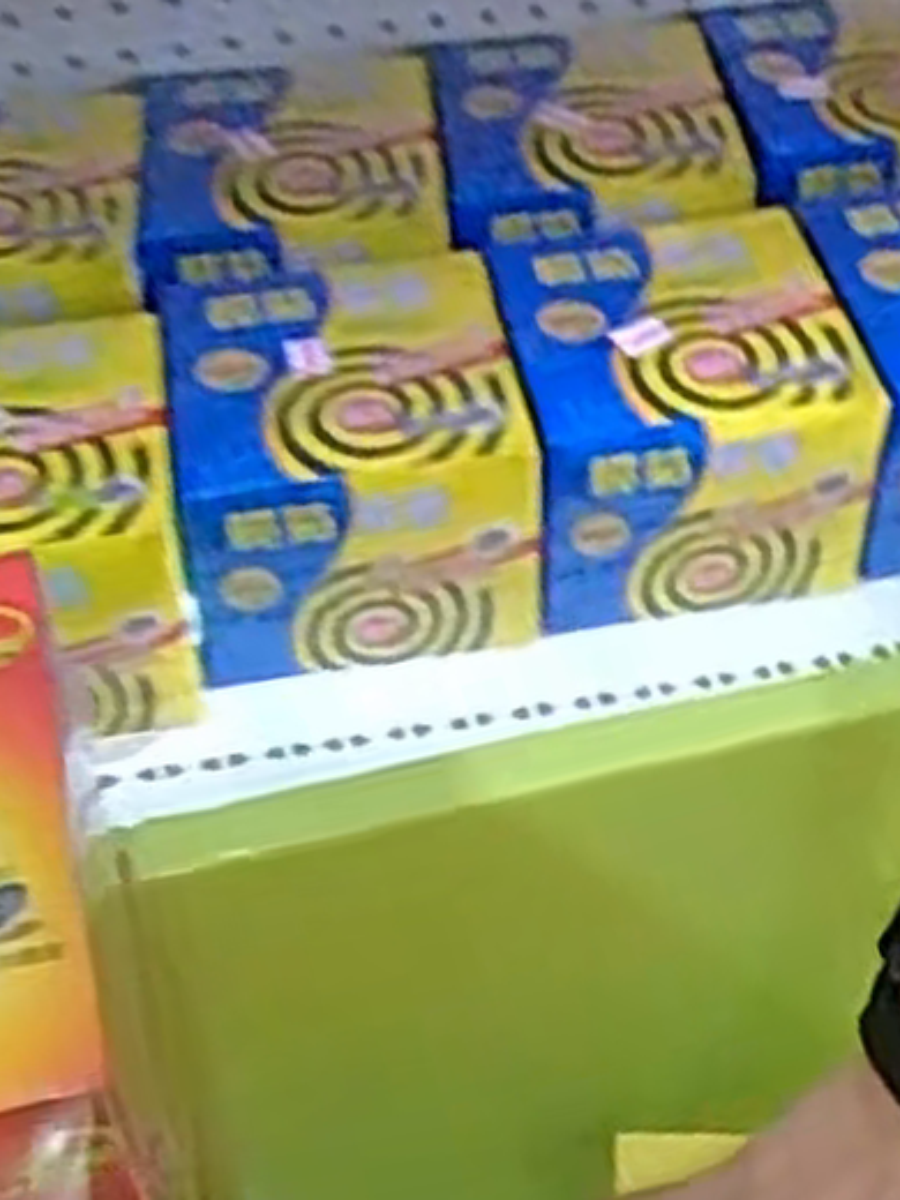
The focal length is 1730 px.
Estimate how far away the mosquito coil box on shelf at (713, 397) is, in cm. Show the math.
Opposite edges: (672, 224), (729, 606)
True size ≈ 16.2 cm
Size in pixels = sqrt((729 - 672)^2 + (606 - 224)^2) = 386 px
Depth = focal length * true size / size in pixels = 1730 * 16.2 / 386 = 72.6 cm
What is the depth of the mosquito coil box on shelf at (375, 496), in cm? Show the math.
Opposite edges: (330, 270), (383, 663)
True size ≈ 16.3 cm
Size in pixels = sqrt((383 - 330)^2 + (663 - 270)^2) = 397 px
Depth = focal length * true size / size in pixels = 1730 * 16.3 / 397 = 71.0 cm
